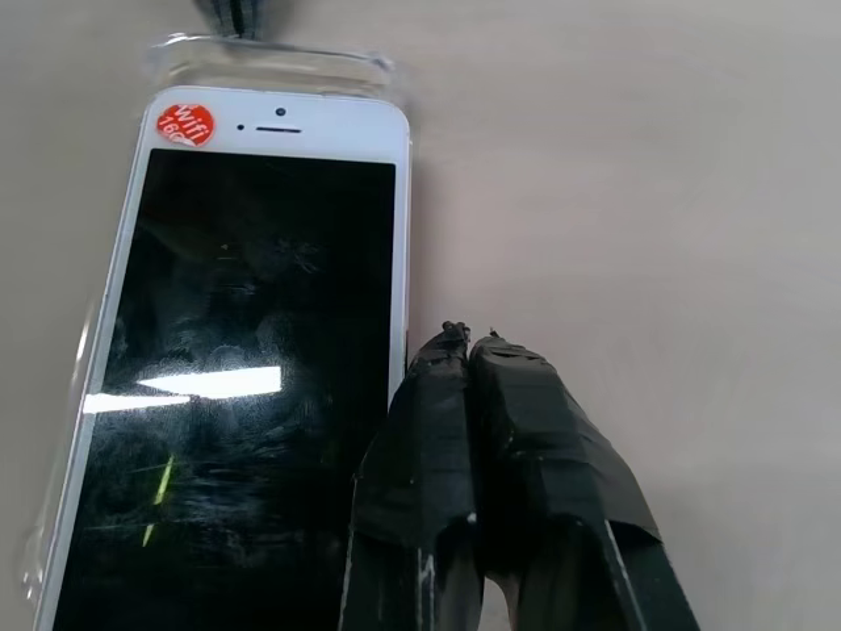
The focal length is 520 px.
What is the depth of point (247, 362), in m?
0.09
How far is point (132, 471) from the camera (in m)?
0.09
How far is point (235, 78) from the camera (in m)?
0.12
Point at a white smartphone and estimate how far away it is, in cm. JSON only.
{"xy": [246, 368], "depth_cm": 9.3}
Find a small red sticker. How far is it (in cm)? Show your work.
Position in the image: (181, 124)
Endpoints: (159, 118), (213, 129)
Size in pixels = √((213 − 159)² + (129 − 118)²) = 55 px
Physical size ≈ 1.1 cm
Distance = focal length × physical size ÷ size in pixels = 520 × 1.1 ÷ 55 = 10.4 cm
